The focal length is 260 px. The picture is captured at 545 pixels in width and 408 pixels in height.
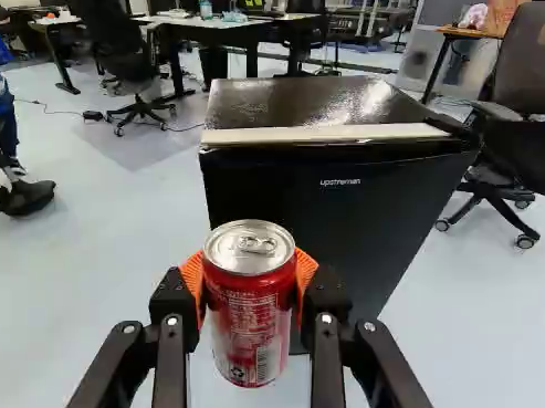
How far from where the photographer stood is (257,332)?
15.4cm

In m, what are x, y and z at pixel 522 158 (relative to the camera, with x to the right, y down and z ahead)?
(1.056, -0.191, 1.195)

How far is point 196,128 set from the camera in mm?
2382

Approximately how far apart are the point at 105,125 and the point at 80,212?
1312mm

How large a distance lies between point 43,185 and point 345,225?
5.768ft

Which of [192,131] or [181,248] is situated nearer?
[181,248]

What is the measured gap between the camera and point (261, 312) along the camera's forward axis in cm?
14.8

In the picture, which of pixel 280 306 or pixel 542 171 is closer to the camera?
pixel 280 306

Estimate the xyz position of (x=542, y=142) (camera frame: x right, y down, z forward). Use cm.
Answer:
(116.6, -26.7, 122.1)

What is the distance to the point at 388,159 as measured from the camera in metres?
0.468

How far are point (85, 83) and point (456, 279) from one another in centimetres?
447.8

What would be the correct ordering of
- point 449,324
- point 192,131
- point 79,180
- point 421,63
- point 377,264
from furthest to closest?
1. point 421,63
2. point 192,131
3. point 79,180
4. point 449,324
5. point 377,264

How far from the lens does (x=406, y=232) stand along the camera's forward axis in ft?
1.925

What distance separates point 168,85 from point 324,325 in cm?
378.0

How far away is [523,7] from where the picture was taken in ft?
3.838

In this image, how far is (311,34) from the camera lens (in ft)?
8.626

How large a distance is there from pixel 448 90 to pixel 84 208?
12.683 feet

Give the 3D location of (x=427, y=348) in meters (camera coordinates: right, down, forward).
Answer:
(0.558, 0.526, 0.982)

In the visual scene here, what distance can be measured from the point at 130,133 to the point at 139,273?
1.605 m

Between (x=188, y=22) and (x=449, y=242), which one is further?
(x=188, y=22)

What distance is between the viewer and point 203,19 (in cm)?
198.5

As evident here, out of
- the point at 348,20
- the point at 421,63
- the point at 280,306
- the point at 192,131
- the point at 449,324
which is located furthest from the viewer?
the point at 348,20

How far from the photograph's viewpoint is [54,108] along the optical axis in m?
2.680
